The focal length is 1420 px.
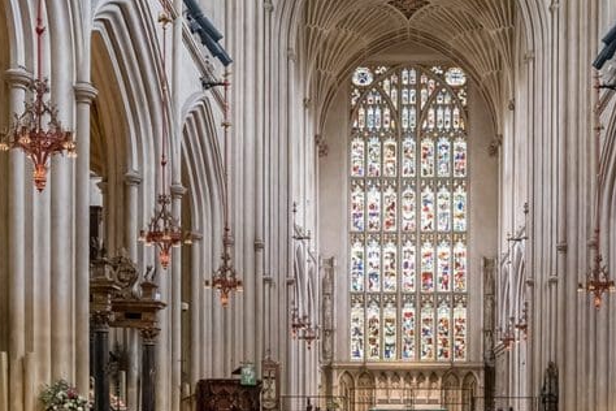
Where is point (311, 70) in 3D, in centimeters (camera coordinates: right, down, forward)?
(12, -489, 5172)

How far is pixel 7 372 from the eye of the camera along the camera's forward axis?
1631cm

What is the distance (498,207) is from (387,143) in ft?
17.6

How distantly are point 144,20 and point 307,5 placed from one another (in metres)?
26.5

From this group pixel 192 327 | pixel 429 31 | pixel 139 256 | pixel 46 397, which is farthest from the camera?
pixel 429 31

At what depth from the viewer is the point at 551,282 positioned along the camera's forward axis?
3691cm

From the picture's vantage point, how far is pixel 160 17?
2278cm

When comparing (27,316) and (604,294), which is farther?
(604,294)

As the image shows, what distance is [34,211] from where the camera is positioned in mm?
16564

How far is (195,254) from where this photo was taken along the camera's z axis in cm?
2790

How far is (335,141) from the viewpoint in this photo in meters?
59.7

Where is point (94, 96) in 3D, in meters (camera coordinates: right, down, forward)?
(-2.66, -1.36, 17.98)

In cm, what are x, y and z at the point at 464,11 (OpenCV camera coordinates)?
(566, -703, 5110)

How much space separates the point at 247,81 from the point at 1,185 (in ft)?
55.5

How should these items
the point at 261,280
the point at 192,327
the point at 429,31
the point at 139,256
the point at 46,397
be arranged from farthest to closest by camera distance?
the point at 429,31, the point at 261,280, the point at 192,327, the point at 139,256, the point at 46,397

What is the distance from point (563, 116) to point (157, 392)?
15.0m

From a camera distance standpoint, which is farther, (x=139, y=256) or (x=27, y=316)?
(x=139, y=256)

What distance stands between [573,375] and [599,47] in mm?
7709

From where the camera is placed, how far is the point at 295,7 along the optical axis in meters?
40.5

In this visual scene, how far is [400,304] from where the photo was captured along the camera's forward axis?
195 feet

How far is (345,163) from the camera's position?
59729mm

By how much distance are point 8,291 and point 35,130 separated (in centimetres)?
310
